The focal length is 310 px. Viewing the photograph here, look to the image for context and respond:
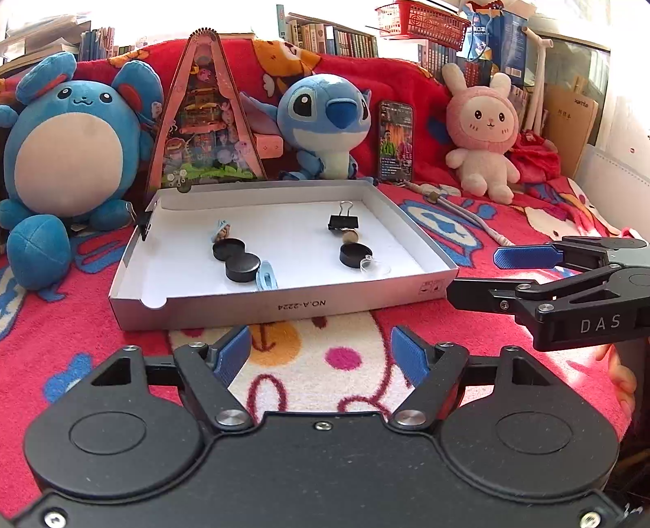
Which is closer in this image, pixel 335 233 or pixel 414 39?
pixel 335 233

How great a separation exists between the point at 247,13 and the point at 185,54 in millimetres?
340

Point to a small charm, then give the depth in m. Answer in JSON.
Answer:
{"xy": [221, 233], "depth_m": 0.303}

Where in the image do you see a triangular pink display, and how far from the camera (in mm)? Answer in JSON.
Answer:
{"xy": [202, 121], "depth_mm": 341}

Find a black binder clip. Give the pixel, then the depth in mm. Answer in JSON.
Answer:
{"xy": [343, 219], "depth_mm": 355}

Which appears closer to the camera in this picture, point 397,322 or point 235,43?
point 397,322

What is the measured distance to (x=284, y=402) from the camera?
178 millimetres

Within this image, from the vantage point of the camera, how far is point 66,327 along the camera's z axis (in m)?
0.18

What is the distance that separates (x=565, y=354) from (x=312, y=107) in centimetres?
42.3

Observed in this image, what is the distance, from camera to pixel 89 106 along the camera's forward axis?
23.5 centimetres

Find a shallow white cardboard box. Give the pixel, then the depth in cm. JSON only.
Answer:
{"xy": [284, 309], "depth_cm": 22.6}

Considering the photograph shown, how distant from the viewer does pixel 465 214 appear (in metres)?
0.45

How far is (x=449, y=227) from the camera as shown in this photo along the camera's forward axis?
1.359ft

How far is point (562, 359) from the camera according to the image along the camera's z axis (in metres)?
0.22

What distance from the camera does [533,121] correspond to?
0.60 m

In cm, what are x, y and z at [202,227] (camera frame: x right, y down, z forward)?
(-14.4, -4.2, 33.7)

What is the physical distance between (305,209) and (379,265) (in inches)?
5.58

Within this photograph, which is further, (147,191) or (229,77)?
(147,191)

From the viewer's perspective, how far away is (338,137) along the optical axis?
40.1cm

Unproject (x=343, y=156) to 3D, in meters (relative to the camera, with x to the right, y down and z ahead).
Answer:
(0.028, -0.160, 0.436)

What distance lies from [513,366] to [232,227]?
32.0cm

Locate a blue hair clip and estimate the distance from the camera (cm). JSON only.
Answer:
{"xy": [267, 280], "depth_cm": 26.1}

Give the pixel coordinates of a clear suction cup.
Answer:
[374,266]
